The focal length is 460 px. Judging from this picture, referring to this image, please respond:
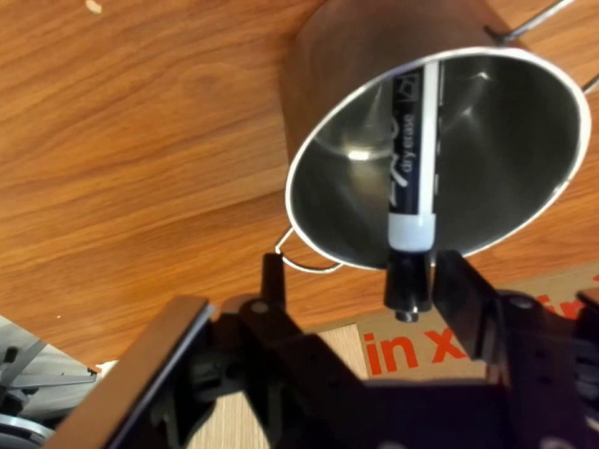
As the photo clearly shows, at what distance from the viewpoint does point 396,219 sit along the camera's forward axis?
0.16 metres

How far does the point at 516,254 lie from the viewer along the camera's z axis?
30.0 cm

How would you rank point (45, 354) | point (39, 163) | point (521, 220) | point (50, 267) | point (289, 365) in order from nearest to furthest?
point (289, 365) → point (521, 220) → point (39, 163) → point (50, 267) → point (45, 354)

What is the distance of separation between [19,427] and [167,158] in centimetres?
204.5

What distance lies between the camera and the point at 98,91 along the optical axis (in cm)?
18.7

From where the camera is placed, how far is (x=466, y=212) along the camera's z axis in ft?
0.59

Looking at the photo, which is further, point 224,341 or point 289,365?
point 224,341

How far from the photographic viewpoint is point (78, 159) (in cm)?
21.3

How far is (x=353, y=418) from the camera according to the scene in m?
0.08

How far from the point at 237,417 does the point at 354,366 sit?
97 mm

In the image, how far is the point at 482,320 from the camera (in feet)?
0.42

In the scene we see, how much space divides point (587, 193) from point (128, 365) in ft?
0.85

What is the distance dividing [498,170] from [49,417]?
2871mm

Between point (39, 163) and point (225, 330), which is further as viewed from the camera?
point (39, 163)

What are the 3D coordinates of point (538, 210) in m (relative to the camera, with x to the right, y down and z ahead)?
(0.081, -0.005, 0.157)

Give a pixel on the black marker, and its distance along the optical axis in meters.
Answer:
(409, 149), 0.151 meters

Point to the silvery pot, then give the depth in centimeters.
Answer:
(336,65), 13.6 centimeters

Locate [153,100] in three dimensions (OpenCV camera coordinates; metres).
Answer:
(-0.062, -0.052, 0.192)

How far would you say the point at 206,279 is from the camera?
295mm
